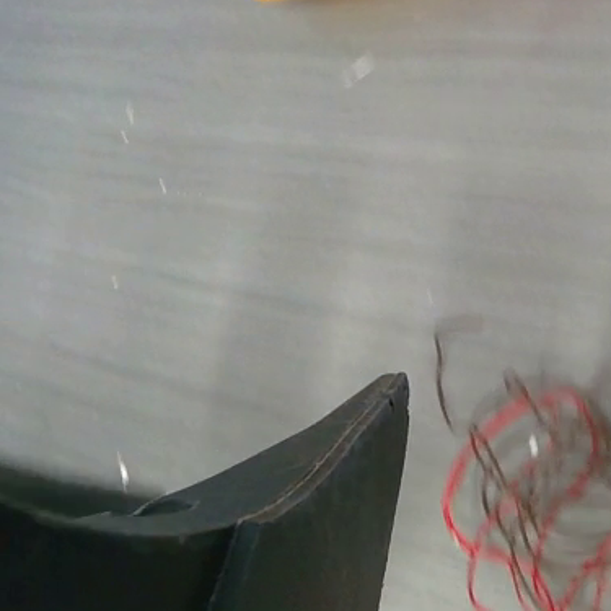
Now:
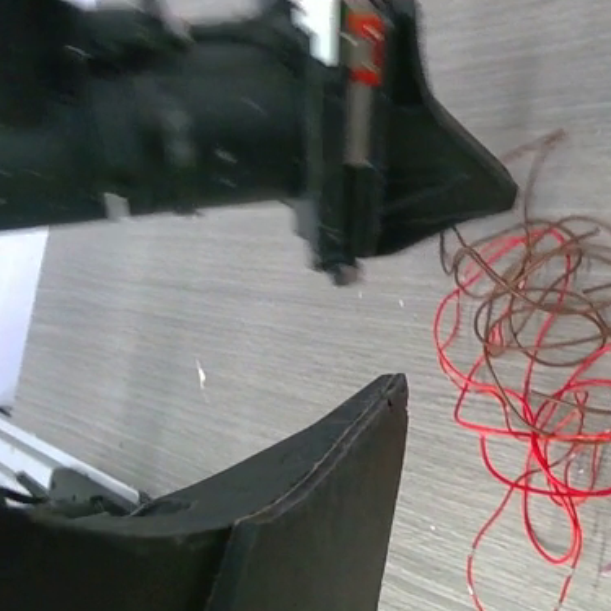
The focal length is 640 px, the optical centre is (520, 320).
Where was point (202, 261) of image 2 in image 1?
[128, 336]
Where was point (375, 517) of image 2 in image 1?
on the gripper
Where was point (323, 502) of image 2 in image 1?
on the gripper
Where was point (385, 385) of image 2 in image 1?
on the gripper
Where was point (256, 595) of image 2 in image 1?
on the gripper
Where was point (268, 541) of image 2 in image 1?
on the gripper
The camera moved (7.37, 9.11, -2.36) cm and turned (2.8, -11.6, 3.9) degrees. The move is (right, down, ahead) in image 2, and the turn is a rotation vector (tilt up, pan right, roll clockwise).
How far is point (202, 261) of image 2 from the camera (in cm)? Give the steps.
In image 1: (128, 336)
Lens distortion: small
Without the rotation = (128, 336) rotated by (-2.8, 11.6, -3.9) degrees = (290, 385)
Disparity in y = 385 - 261 = 124 px
Pixels from centre = 385 - 320 = 65 px
Depth = (focal length * move down - pixels from centre * move ahead) / disparity = (640 * 9.11 - 65 * (-2.36)) / 124 = (5830.4 - (-153.4)) / 124 = 5983.8 / 124 = 48.3 cm
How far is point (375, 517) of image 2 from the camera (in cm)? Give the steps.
In image 1: it moves with the camera, so can't triangulate
Depth by eye ≈ 12.2 cm
